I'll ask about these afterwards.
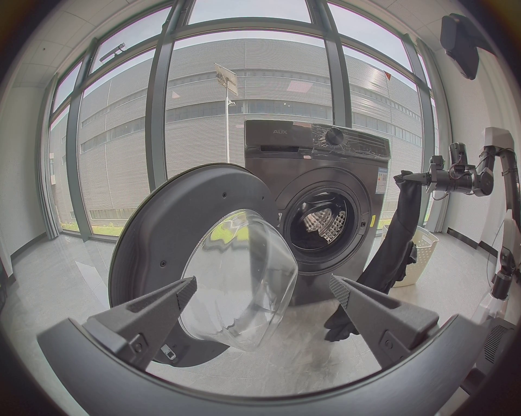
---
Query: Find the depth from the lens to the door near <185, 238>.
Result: Looks like 16.1cm.
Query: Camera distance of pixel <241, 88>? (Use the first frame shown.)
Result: About 91.6cm from the camera.
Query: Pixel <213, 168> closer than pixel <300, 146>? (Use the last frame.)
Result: Yep
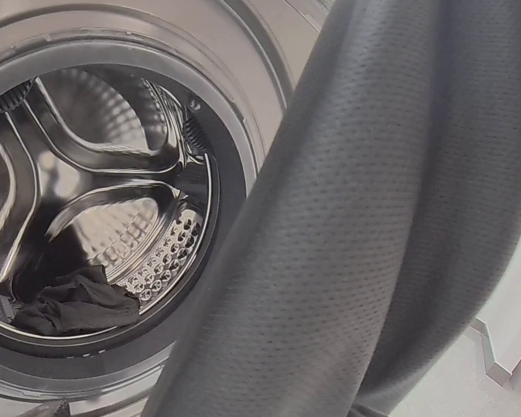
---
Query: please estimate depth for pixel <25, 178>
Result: Roughly 31.4cm.
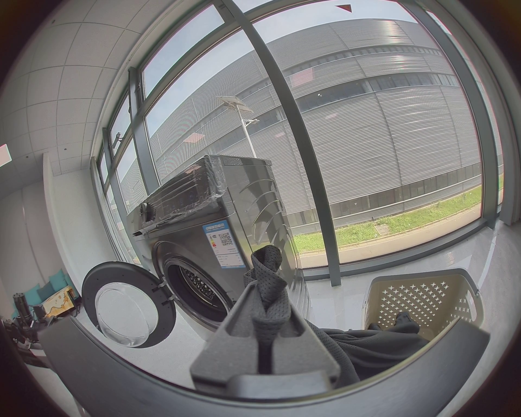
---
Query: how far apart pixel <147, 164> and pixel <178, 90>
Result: Approximately 81.9cm.
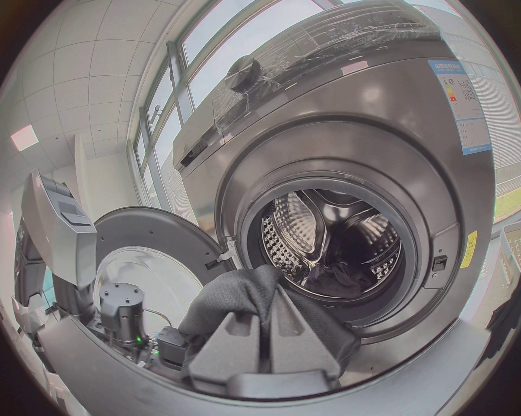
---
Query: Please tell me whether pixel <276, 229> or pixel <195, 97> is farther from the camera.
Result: Pixel <195, 97> lies farther out.
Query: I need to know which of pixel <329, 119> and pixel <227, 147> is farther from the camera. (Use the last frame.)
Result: Pixel <227, 147> is further.
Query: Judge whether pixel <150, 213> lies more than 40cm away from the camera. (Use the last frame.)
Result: Nope
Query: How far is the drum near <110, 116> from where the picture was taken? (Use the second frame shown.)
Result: Its depth is about 42.1cm.
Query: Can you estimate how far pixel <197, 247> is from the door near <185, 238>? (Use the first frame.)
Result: Roughly 2.6cm in a straight line.
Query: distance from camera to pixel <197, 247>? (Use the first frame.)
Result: Roughly 18.0cm.
